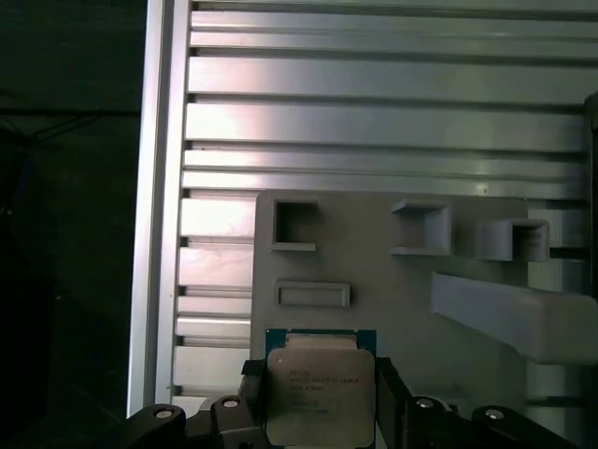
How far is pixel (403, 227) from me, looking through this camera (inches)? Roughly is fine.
12 in

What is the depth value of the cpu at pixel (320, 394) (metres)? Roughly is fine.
0.15 m

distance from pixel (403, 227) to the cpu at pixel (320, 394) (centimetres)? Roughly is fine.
18 cm

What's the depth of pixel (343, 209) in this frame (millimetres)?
296 mm

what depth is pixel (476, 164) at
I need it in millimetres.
304 mm

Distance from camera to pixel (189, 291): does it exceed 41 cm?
no

